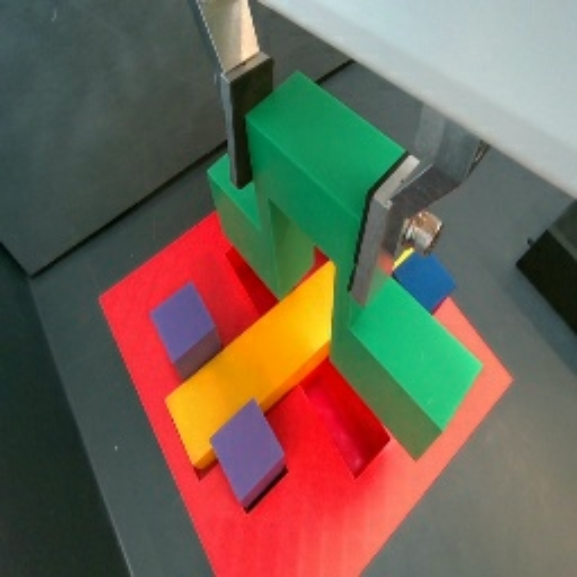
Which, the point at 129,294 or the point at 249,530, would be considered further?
the point at 129,294

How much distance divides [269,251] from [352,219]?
0.09 metres

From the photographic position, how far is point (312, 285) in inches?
9.96

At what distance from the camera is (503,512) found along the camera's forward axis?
0.914 feet

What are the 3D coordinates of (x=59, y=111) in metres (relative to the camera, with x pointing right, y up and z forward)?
(-0.205, 0.124, 0.323)

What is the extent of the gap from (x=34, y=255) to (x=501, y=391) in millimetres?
413

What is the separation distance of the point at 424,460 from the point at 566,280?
8.08 inches

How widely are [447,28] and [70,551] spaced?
0.940 ft

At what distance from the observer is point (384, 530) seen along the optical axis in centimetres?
22.5

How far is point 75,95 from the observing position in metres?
0.33

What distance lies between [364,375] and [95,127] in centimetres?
30.9

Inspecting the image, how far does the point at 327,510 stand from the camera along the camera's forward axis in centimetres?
22.8

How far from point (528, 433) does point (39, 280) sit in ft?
1.52

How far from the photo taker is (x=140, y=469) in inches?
11.17

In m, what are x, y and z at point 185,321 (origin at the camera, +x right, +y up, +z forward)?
(-0.058, -0.014, 0.214)

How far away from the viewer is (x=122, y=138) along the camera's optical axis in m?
0.35

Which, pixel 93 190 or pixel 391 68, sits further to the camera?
pixel 93 190

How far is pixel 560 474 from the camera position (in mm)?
289

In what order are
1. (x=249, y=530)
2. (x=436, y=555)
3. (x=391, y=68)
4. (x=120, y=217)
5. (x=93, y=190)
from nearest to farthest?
(x=391, y=68) < (x=249, y=530) < (x=436, y=555) < (x=93, y=190) < (x=120, y=217)

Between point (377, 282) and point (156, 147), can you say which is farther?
point (156, 147)

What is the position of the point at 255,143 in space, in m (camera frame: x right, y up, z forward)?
(-0.011, 0.049, 0.155)

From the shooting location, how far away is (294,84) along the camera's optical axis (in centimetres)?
15.7

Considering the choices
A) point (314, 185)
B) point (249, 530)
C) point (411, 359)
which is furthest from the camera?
point (249, 530)
